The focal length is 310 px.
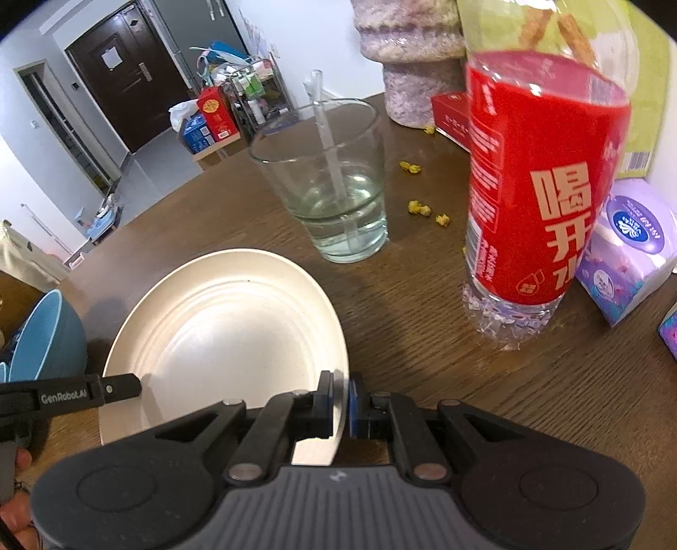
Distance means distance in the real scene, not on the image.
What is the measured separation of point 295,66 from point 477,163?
1.39m

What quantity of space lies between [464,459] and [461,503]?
0.02 meters

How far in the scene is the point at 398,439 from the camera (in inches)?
2.84

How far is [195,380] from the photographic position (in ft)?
0.64

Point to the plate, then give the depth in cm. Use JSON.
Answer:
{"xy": [229, 339], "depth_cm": 20.3}

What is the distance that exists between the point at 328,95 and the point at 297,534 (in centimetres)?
111.7

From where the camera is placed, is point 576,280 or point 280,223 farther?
point 280,223

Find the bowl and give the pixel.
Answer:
[42,339]

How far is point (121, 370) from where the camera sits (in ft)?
0.64

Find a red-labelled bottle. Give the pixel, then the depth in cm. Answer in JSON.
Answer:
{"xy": [542, 191], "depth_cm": 8.1}

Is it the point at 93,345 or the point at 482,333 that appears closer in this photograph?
the point at 482,333

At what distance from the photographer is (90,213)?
223.5cm

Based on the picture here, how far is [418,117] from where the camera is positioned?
1.041 feet

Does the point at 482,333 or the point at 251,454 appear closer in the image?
the point at 251,454

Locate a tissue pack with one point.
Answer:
(626, 246)

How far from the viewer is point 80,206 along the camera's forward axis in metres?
2.15

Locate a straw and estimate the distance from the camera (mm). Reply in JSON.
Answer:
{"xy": [326, 134], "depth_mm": 192}

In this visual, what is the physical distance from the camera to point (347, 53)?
1.918ft

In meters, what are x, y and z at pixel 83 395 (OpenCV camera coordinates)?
(-0.171, 0.059, 0.152)

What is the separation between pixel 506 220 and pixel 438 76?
287 mm

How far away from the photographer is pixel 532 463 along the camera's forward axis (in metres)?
0.05

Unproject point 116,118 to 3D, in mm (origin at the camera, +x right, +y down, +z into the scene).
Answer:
(-3154, -2654, 2977)
